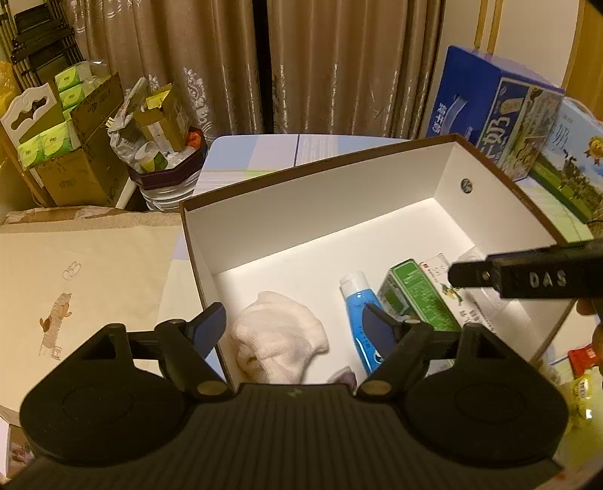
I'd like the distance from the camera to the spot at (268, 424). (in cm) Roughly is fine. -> 5cm, roughly.
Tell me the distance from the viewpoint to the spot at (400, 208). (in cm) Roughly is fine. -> About 37cm.
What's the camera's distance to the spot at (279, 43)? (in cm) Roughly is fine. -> 103cm.
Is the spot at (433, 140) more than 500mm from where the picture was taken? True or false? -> False.
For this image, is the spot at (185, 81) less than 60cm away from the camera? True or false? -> False.
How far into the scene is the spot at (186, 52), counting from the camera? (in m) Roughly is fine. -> Maybe 1.07m.
